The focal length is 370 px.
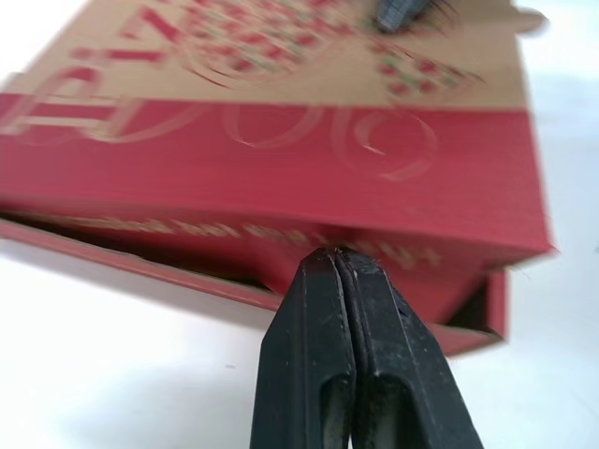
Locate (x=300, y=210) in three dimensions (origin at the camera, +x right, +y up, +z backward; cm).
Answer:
(0.0, 0.4, -9.6)

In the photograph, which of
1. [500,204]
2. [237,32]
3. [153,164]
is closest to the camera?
[500,204]

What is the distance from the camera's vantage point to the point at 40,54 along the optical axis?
0.176m

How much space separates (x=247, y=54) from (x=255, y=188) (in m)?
0.077

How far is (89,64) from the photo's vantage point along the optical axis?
0.165m

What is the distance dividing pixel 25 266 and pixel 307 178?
16.4 centimetres

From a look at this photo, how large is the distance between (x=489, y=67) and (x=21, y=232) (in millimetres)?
199

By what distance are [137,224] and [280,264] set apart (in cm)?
5.3

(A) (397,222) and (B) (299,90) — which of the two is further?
(B) (299,90)

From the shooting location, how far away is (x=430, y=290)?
115mm

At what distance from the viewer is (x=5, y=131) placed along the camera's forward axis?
0.144m

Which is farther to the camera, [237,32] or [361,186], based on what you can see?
[237,32]

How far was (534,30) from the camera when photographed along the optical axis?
0.432ft

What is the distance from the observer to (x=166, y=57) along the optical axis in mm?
159

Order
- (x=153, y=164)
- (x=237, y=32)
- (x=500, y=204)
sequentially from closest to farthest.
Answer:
(x=500, y=204)
(x=153, y=164)
(x=237, y=32)

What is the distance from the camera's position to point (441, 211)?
89mm

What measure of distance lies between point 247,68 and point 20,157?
9.1cm

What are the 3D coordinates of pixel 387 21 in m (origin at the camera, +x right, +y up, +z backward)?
(0.034, 0.080, -0.141)

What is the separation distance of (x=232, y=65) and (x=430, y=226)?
10.7 centimetres

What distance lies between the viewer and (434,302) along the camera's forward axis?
11.9 centimetres

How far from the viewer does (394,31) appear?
5.67 inches

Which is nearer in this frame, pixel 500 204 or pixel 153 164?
pixel 500 204

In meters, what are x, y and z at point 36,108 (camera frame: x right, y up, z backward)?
(-0.110, 0.049, -0.150)
